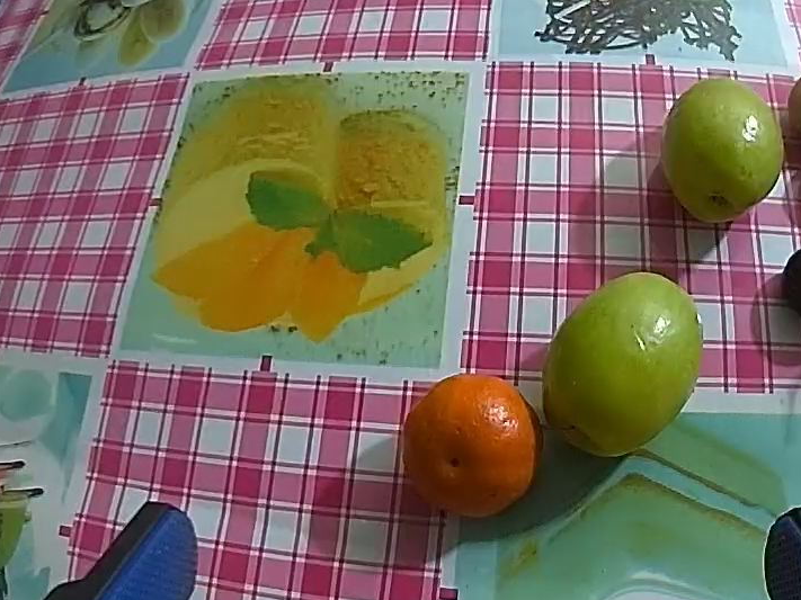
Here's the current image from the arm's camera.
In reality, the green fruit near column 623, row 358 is 4.9 cm wide.
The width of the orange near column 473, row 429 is 3.4 cm.
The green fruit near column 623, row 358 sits 16.6 cm from the camera.
